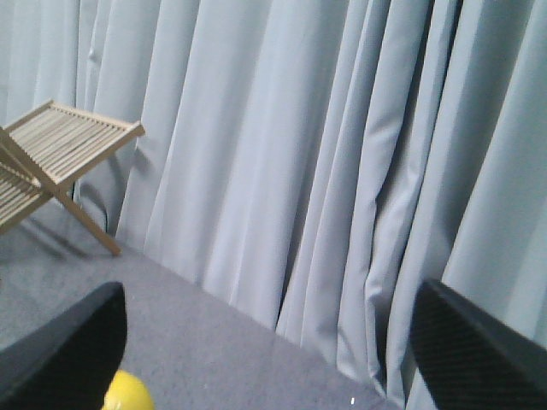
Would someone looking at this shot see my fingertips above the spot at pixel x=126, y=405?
yes
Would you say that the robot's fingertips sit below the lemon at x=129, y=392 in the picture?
no
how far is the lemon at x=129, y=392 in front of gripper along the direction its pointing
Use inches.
6.7 in
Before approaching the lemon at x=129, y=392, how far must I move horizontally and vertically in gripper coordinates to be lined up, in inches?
4.6 in left / 7.9 in down
